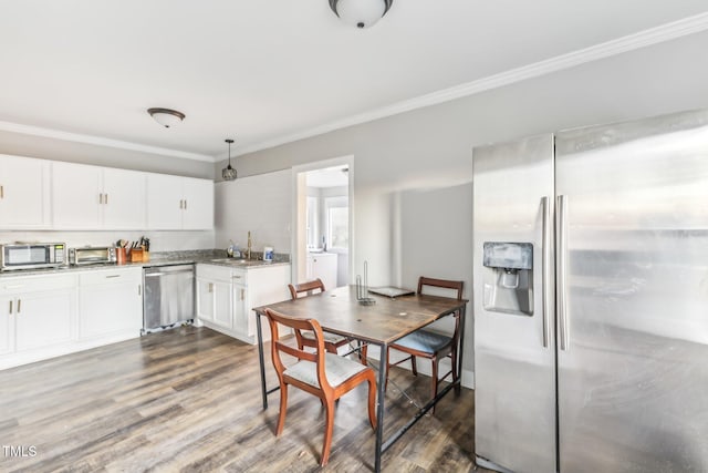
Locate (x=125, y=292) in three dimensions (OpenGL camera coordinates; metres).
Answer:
(-2.74, -0.68, -4.04)

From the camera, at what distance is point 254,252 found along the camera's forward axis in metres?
4.79

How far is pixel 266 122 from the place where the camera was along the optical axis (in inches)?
147

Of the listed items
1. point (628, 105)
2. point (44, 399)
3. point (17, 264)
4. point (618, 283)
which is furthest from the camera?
point (17, 264)

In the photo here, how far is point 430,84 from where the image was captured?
2762mm

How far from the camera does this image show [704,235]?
4.60ft

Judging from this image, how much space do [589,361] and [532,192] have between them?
2.86ft

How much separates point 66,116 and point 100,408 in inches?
115

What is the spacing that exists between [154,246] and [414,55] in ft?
14.4

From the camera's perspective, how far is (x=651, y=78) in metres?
2.10

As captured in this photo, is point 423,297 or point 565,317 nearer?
point 565,317

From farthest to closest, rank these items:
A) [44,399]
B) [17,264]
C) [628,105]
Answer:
[17,264]
[44,399]
[628,105]

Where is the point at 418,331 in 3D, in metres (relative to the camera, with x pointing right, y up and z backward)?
(0.53, -0.78, -2.77)

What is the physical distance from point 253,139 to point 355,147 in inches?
64.0

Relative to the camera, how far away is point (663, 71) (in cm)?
207

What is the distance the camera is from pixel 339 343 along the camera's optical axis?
2703mm

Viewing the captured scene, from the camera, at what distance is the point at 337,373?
80.3 inches

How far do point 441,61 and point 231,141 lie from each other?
10.1 feet

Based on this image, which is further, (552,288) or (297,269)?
(297,269)

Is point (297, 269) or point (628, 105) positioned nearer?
point (628, 105)

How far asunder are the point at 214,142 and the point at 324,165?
1814 mm

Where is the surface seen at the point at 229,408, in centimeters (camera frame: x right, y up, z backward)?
(-94, -129, -254)

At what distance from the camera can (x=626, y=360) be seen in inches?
61.0
